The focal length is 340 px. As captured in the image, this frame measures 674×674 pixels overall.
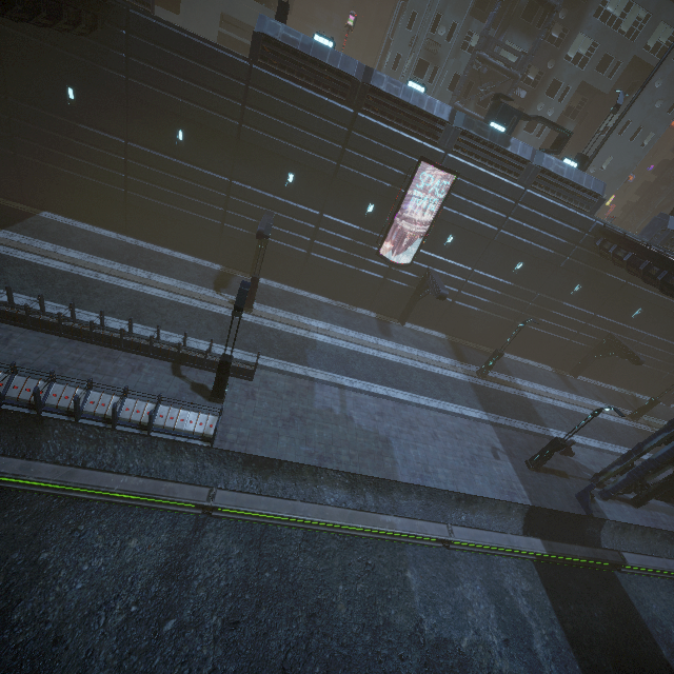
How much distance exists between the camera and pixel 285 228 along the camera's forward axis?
22812 millimetres

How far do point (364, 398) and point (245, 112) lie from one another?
17345mm

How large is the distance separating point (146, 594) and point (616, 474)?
23837 mm

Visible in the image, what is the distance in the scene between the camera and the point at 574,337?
29.3 meters

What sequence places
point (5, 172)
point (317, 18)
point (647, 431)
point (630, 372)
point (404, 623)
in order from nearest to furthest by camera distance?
point (404, 623) → point (5, 172) → point (647, 431) → point (630, 372) → point (317, 18)

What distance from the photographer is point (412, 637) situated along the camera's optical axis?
455 inches

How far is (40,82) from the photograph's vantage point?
59.0 ft

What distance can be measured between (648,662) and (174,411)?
21774 millimetres

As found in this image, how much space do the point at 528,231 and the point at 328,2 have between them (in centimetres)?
5215

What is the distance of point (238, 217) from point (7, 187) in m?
14.1

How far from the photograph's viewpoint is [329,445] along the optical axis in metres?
15.2

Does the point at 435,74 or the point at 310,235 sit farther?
the point at 435,74

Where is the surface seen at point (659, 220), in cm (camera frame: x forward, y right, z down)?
(2523, 2417, -871)

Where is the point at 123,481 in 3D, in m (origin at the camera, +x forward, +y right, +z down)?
(11.46, -7.25, 4.92)

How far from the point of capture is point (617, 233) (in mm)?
22359

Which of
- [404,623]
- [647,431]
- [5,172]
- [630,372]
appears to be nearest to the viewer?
[404,623]

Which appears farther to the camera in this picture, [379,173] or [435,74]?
[435,74]

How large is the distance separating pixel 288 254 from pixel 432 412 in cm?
1431

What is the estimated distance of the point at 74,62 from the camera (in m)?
17.4

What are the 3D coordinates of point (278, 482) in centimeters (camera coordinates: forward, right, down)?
(1382, -240, 598)

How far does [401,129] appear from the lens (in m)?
20.0

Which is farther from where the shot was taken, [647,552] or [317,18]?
[317,18]

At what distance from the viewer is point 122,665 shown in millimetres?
8781
